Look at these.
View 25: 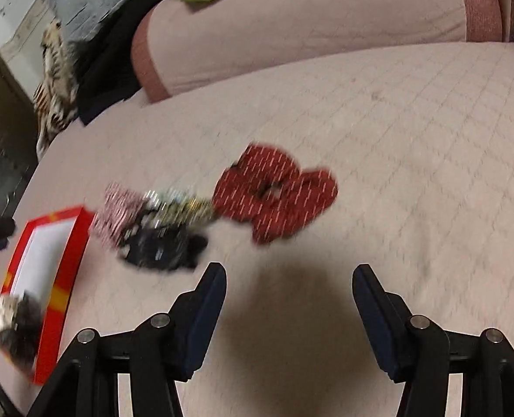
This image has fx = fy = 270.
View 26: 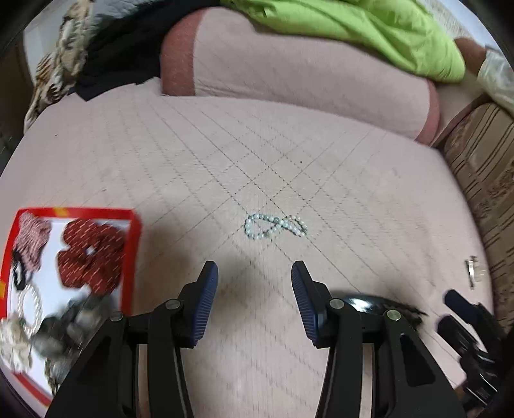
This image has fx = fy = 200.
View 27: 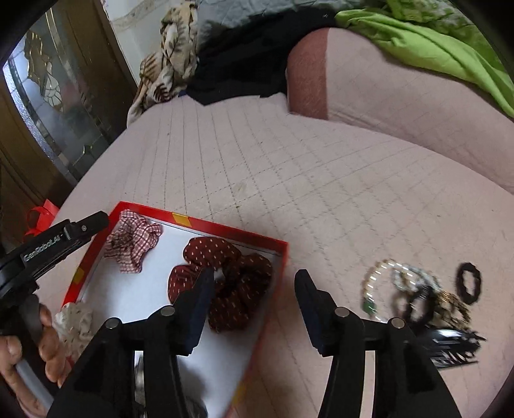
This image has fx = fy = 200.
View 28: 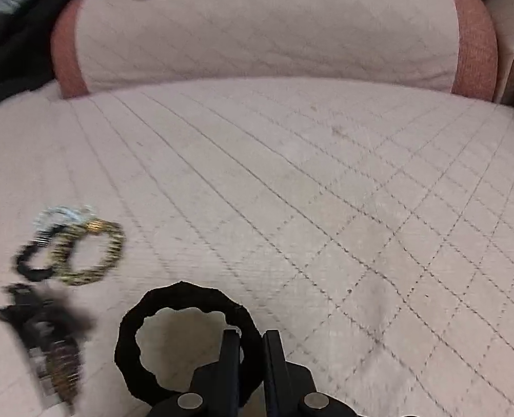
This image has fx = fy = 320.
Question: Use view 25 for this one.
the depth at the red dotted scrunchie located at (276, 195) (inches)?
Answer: 8.5

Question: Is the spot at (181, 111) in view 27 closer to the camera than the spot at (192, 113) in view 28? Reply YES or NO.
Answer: NO

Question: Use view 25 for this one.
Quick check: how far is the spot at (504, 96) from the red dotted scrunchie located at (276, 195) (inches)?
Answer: 12.0

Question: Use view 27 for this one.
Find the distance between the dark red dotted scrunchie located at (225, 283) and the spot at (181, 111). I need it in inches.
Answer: 18.8

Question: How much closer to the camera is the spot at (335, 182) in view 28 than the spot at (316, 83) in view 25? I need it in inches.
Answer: 3.1

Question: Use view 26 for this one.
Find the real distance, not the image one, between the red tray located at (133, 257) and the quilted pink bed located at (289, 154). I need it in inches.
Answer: 9.4

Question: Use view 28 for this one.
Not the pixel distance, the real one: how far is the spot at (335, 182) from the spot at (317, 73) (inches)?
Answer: 10.3

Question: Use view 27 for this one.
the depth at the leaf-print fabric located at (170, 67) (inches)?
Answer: 17.2

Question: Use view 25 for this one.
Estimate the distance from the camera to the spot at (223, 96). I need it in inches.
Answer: 16.1

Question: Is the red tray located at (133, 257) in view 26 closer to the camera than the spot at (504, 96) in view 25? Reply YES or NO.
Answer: YES

